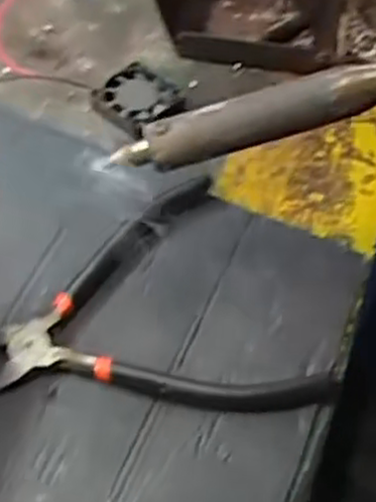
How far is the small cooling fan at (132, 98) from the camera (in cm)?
44.0
